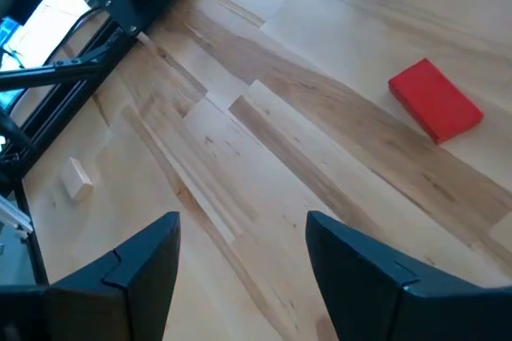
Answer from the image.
Input: Relative to my fingertips, how far to the side is the small plain block at (75,179) (centimeters)?
Output: Left by 20.3cm.
Input: In the approach direction, what's the distance between the fingertips and the small plain block at (75,179) (centimeters)?
Output: 28.6cm.
Input: What advance is still needed to bring the fingertips level with the red block at (444,112) (centimeters)?
Output: 12.4cm.
Input: Side of the red block at (444,112) with respect to the end effector: left or right?
Output: Right.
